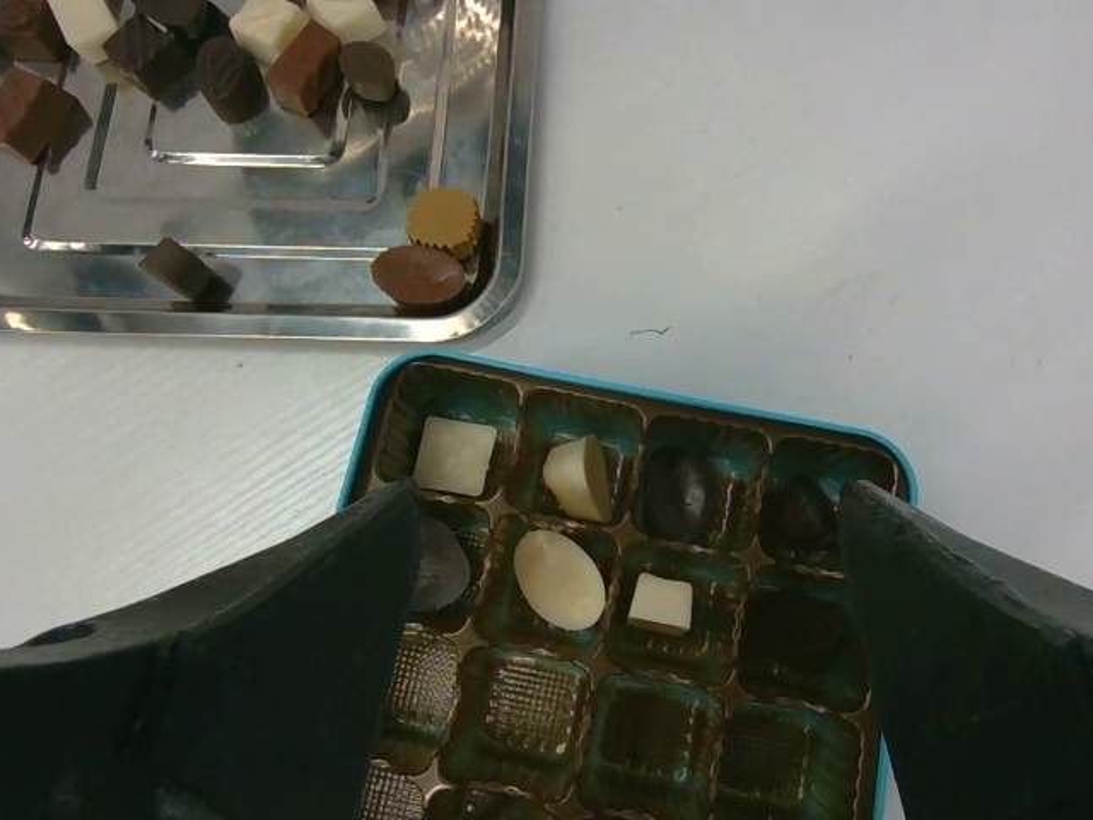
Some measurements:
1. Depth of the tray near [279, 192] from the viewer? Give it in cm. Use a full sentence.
The distance between the lens and the tray near [279, 192] is 32.2 cm.
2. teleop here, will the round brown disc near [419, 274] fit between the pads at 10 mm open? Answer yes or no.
No.
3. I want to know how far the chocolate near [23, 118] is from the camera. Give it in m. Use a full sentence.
The estimated depth of the chocolate near [23, 118] from the camera is 0.312 m.
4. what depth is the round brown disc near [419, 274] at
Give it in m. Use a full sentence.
The distance from the camera to the round brown disc near [419, 274] is 0.297 m.
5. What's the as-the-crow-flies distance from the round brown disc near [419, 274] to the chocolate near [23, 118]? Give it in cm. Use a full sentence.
The direct distance between the round brown disc near [419, 274] and the chocolate near [23, 118] works out to 18.8 cm.
